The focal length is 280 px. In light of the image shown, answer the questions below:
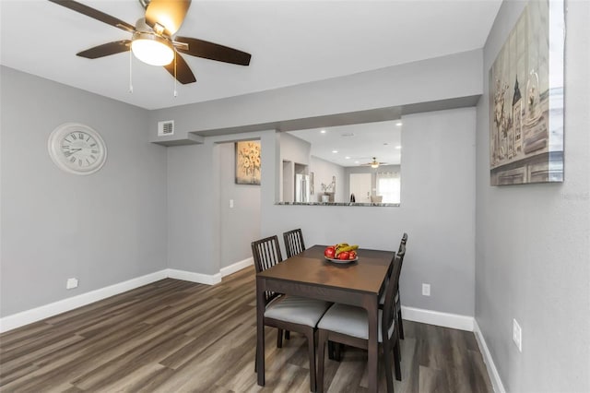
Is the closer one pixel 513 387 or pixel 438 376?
pixel 513 387

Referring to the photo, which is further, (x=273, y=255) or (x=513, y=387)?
(x=273, y=255)

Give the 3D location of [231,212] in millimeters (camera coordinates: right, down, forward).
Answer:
(-1043, 266, 4551)

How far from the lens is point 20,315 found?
107 inches

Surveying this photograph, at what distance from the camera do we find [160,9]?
1507 mm

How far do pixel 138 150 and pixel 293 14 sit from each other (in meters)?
3.02

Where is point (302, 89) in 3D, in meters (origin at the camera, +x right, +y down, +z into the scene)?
(0.09, -1.18, 3.03)

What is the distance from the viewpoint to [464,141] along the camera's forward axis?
8.54 ft

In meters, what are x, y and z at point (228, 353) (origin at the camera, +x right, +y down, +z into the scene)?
(-0.55, 1.29, 2.26)

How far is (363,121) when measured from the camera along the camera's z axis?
124 inches

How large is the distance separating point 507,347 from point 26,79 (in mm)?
4588

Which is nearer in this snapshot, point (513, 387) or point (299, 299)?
point (513, 387)

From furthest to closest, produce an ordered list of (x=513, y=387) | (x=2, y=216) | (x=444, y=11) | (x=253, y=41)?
1. (x=2, y=216)
2. (x=253, y=41)
3. (x=444, y=11)
4. (x=513, y=387)

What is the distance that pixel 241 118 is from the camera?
337 cm

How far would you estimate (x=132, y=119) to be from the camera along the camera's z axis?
380 cm

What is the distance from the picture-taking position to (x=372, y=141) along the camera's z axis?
20.2 feet

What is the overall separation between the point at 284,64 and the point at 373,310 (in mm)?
2221

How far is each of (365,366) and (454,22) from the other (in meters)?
2.59

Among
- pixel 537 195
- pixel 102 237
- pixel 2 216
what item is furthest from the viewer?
pixel 102 237

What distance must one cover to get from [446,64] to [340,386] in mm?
2693

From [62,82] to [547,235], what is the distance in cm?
430

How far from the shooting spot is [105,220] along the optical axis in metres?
3.50

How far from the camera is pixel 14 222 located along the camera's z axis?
269 cm
